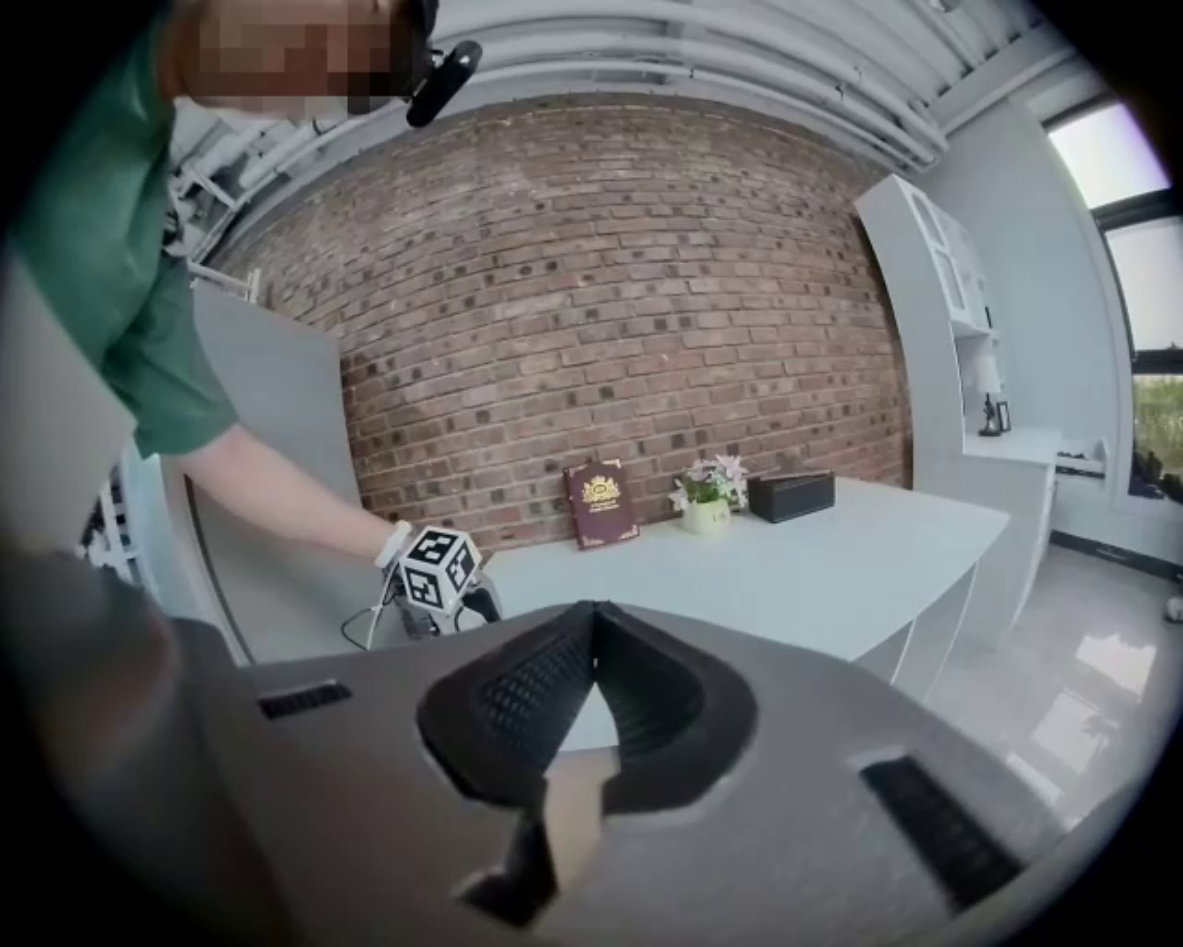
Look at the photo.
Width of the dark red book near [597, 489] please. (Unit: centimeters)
The dark red book near [597, 489] is approximately 15.5 centimeters in width.
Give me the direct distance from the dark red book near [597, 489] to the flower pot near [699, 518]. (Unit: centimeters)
From the dark red book near [597, 489] to the flower pot near [699, 518] it is 27.1 centimeters.
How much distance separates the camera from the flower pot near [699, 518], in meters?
The camera is separated from the flower pot near [699, 518] by 0.663 meters.
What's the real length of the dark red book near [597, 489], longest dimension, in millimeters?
The physical length of the dark red book near [597, 489] comes to roughly 220 millimeters.
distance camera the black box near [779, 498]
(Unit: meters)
The black box near [779, 498] lies at roughly 0.604 meters from the camera.
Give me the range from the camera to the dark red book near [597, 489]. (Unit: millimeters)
The dark red book near [597, 489] is at a depth of 733 millimeters.
